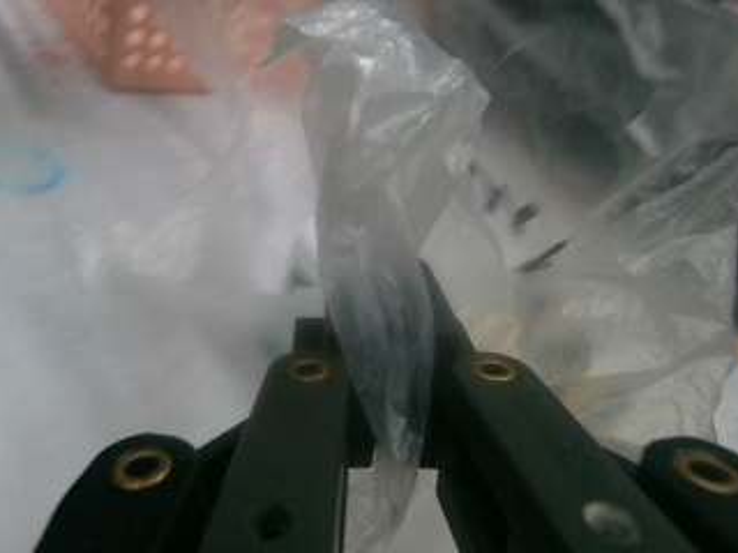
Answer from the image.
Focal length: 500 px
Operator: is the spot at pixel x=187, y=307 more distant from the lens than the spot at pixel x=446, y=411
Options: No | Yes
Robot: Yes
Operator: how far is the spot at pixel x=259, y=220 from the spot at pixel x=187, y=307 in real life
Options: 0.087 m | 0.041 m | 0.059 m
Robot: 0.087 m
Operator: In terms of distance to the camera, which is greater: the spot at pixel x=261, y=296 or the spot at pixel x=259, y=220?
Options: the spot at pixel x=259, y=220 | the spot at pixel x=261, y=296
Robot: the spot at pixel x=259, y=220
Operator: Please tell me the depth of the spot at pixel x=243, y=339 as seen from the camera.
Options: 0.665 m | 0.387 m | 0.131 m | 0.225 m
Robot: 0.225 m
Operator: Depth check: which is nearer the camera, the spot at pixel x=307, y=379 or the spot at pixel x=84, y=56?
Options: the spot at pixel x=84, y=56 | the spot at pixel x=307, y=379
Robot: the spot at pixel x=307, y=379
Operator: What's the as-the-crow-flies distance from the spot at pixel x=307, y=379 to the spot at pixel x=261, y=296?
Options: 0.185 m | 0.087 m
Robot: 0.185 m
Operator: Estimate the distance that separates the spot at pixel x=243, y=339 and the spot at pixel x=84, y=56.
Options: 0.130 m | 0.233 m
Robot: 0.233 m
